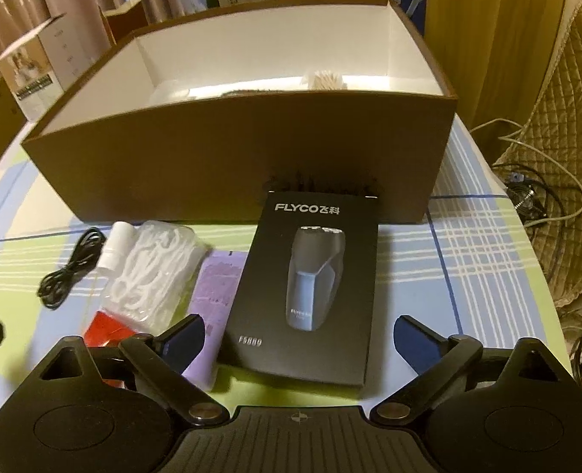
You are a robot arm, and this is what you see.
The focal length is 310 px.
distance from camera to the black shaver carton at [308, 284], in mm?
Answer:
180 millimetres, roughly.
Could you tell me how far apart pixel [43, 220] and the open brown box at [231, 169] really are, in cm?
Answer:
It comes to 29 centimetres.
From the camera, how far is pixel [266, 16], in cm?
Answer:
Around 32 centimetres.
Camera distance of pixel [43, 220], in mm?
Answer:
Looks like 316 millimetres.
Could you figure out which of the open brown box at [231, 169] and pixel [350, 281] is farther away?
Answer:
It would be the open brown box at [231, 169].
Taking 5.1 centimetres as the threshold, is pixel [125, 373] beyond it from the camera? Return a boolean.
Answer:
True
